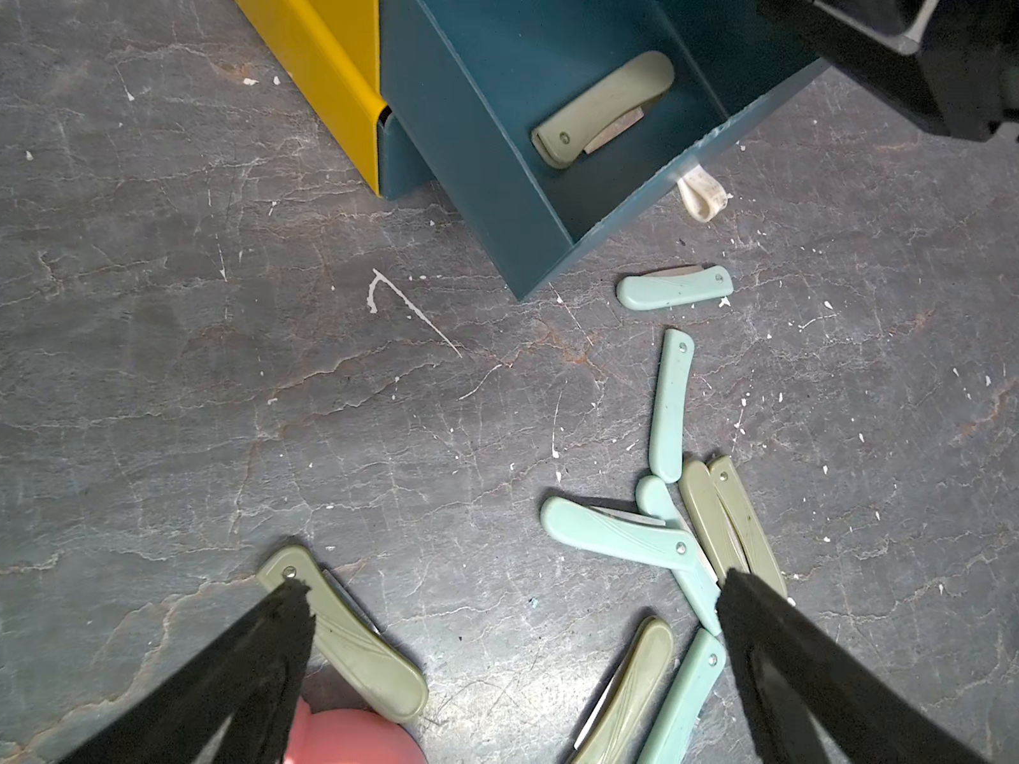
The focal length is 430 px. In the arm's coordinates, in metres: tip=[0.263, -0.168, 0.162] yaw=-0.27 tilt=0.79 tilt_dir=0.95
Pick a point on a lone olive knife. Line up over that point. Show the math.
Lone olive knife: at (358, 648)
Spot straight below the gripper: (430, 539)
Gap right in the picture ~ -0.033 m
Gap up in the picture ~ -0.043 m
Picture right, in the arm's axes = (cos(yaw), sin(yaw)) = (cos(-0.27), sin(-0.27)) = (0.964, -0.267)
Picture up, in the arm's axes = (-sin(yaw), cos(yaw)) = (0.267, 0.964)
Move = gap right * picture right + gap up * picture up = -0.033 * (0.964, -0.267) + (-0.043) * (0.267, 0.964) = (-0.043, -0.033) m
Target = tip + move = (0.263, -0.168) + (-0.043, -0.033) = (0.220, -0.201) m
Length of the move = sqrt((-0.043)**2 + (-0.033)**2) = 0.054 m
Already lined up (within 0.02 m)? 0.054 >= 0.02, so no
